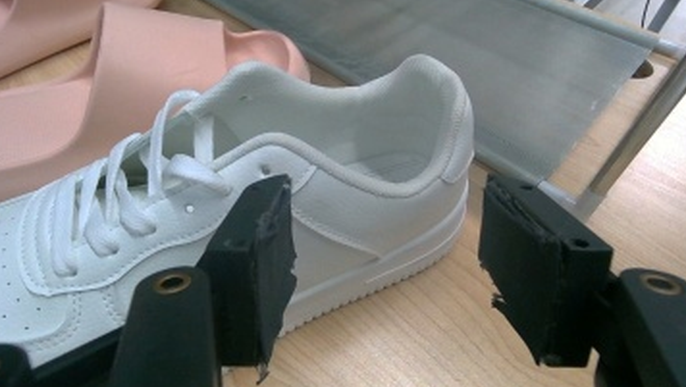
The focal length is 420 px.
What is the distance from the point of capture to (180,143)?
0.591 feet

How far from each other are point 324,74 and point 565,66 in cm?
21.3

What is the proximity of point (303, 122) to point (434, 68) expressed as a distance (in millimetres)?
69

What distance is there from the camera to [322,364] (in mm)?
201

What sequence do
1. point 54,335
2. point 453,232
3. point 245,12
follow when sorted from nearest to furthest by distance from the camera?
point 54,335 → point 453,232 → point 245,12

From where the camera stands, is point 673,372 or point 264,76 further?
point 264,76

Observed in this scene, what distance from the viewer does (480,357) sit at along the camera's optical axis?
8.04 inches

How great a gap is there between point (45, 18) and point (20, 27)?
1.9cm

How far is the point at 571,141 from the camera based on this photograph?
30.1cm

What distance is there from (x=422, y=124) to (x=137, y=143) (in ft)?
0.443

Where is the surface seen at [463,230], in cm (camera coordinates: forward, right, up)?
(25.3, 7.3, -2.2)

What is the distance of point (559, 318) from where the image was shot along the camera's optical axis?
0.073 m

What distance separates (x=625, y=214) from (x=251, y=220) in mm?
269

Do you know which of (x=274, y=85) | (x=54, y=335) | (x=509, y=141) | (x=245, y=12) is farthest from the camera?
(x=245, y=12)

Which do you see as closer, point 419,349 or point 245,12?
point 419,349

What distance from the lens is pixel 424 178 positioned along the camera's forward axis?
17.9 centimetres

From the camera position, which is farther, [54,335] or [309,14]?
[309,14]

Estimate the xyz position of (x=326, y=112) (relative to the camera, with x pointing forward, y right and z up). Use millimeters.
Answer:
(214, -8, 42)

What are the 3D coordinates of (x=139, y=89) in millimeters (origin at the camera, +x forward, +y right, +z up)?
(242, -118, 60)

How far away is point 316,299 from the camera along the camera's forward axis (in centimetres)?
19.7

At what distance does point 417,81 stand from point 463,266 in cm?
10.7

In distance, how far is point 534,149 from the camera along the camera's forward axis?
29.4 centimetres

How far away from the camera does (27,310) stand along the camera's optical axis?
0.155m
